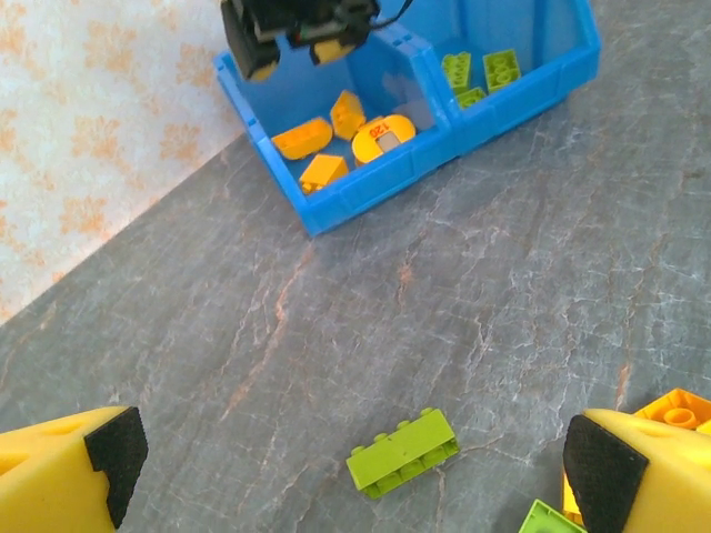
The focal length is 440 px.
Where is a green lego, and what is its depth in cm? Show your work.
Pixel: (401, 454)
Edge pixels: (353, 480), (449, 426)
Span in pixels = sqrt((449 - 353)^2 + (480 - 426)^2) = 110 px
Actual span ≈ 6.3 cm
Depth = focal length * actual span / span in pixels = 440 * 6.3 / 110 = 25.2 cm
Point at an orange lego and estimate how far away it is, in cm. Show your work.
Pixel: (309, 138)
Edge pixels: (298, 127), (310, 153)
Span in pixels = sqrt((310 - 298)^2 + (153 - 127)^2) = 29 px
Actual span ≈ 3.3 cm
Depth = focal length * actual span / span in pixels = 440 * 3.3 / 29 = 50.1 cm
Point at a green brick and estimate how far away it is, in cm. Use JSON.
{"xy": [456, 66], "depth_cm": 48.4}
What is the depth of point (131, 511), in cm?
31.4
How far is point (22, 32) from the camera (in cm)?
41.0
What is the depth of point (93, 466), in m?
0.076
